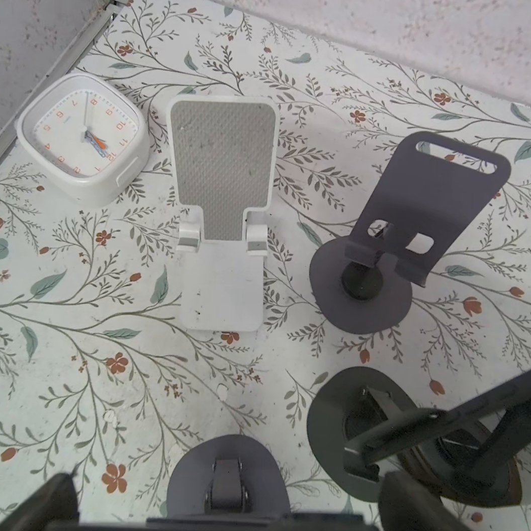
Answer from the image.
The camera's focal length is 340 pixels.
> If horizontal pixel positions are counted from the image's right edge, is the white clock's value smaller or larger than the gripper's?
larger
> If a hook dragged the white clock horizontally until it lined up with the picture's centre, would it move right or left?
right
